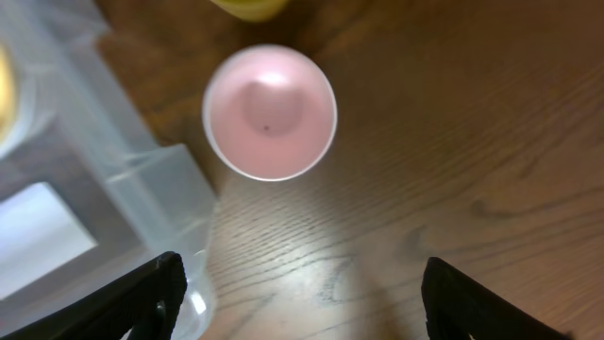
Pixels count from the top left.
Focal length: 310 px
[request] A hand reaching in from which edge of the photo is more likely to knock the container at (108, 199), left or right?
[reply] Left
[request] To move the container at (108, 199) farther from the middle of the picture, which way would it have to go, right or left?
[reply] Left
